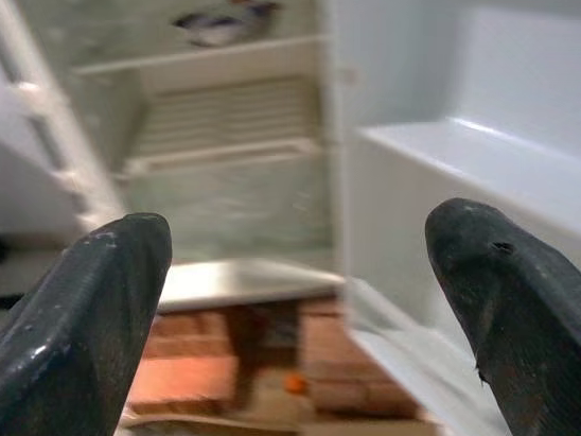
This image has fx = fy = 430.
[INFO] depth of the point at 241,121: 78.4cm
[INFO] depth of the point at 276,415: 86.2cm
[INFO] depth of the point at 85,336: 6.1cm
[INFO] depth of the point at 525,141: 37.3cm
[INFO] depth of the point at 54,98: 55.4cm
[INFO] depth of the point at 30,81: 51.5cm
